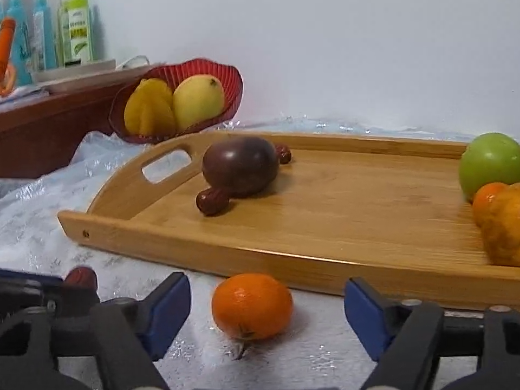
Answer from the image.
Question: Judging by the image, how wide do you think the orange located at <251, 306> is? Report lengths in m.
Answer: Roughly 0.040 m

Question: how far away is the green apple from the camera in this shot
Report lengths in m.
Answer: Roughly 0.266 m

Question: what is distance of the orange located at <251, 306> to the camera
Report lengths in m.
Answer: Roughly 0.183 m

